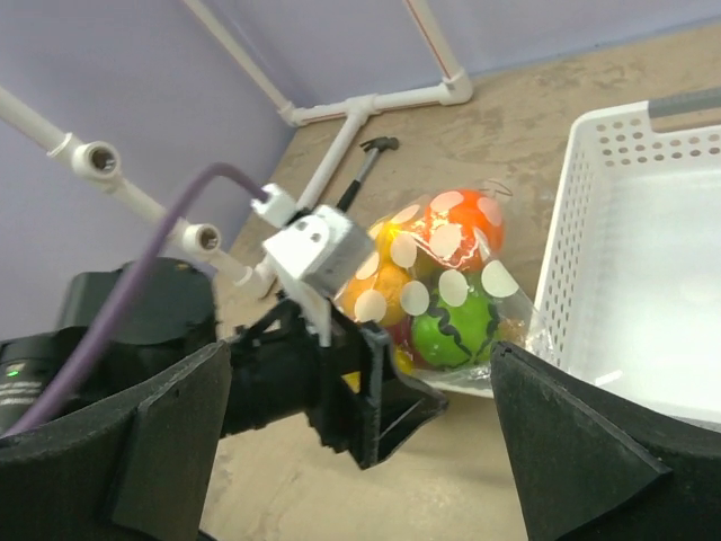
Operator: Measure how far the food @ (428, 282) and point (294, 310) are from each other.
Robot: 6.0 inches
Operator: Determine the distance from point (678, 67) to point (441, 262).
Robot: 15.6 inches
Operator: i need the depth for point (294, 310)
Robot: 11.6 inches
